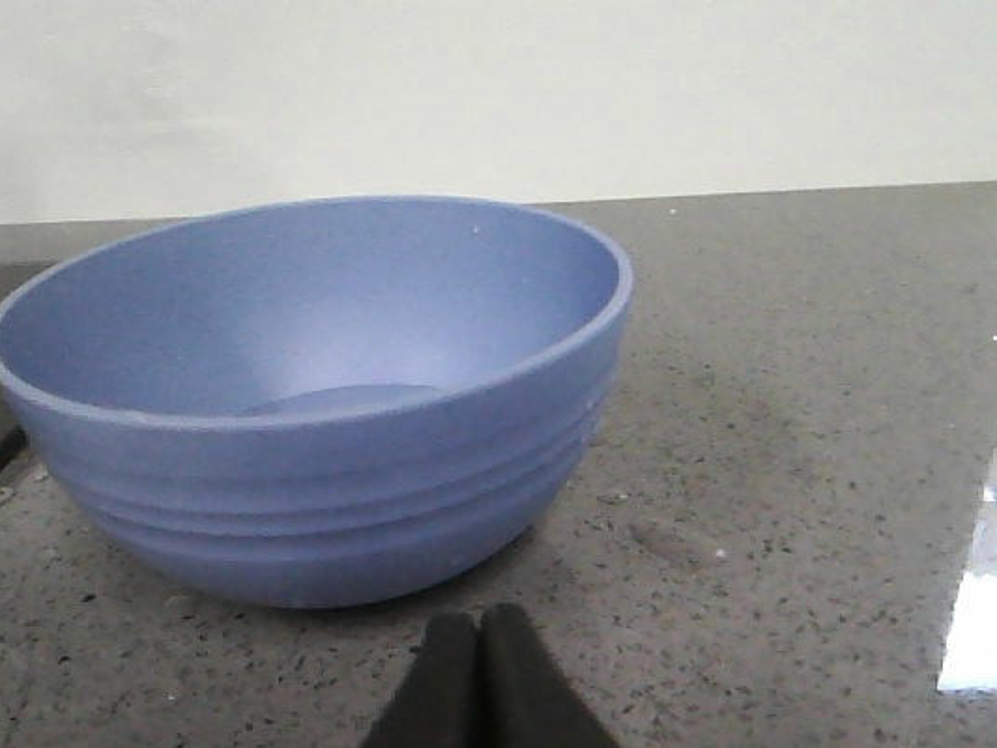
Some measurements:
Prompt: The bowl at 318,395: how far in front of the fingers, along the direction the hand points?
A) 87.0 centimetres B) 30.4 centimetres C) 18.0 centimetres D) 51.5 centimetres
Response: C)

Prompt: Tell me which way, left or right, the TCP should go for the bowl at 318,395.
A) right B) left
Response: B)

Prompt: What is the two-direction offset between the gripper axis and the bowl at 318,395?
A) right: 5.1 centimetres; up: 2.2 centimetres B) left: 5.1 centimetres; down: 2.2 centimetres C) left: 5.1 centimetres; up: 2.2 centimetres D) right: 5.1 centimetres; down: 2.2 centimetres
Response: B)

